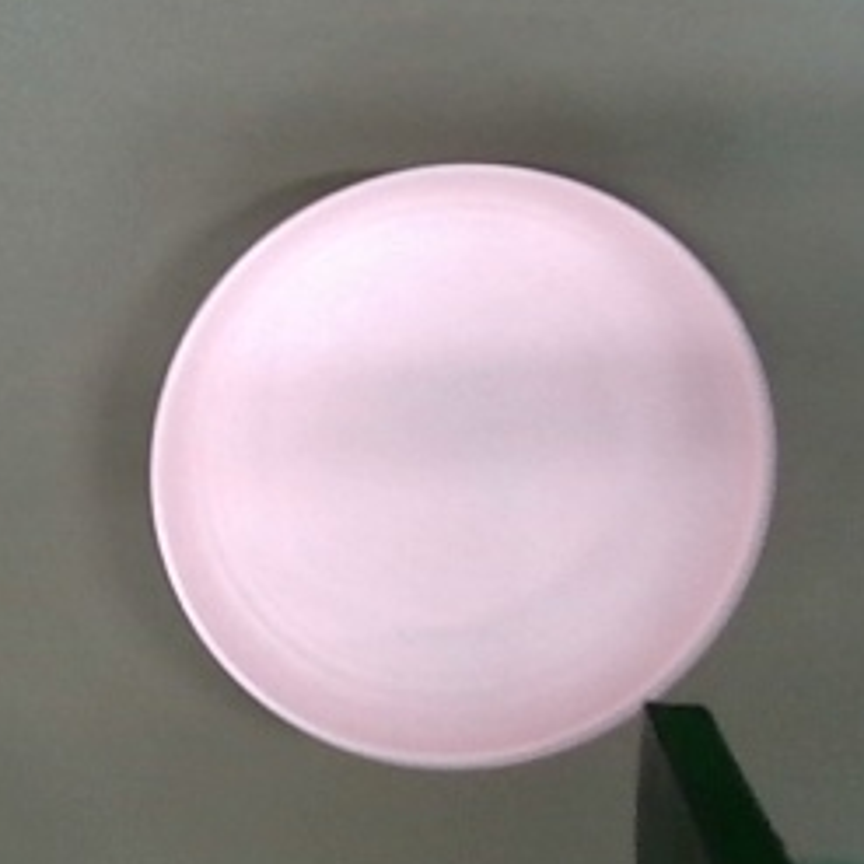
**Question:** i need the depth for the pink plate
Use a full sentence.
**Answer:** The camera's distance to the pink plate comes out to 45.3 cm.

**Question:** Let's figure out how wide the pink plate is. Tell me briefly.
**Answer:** Measured across, the pink plate comes to 20.1 cm.

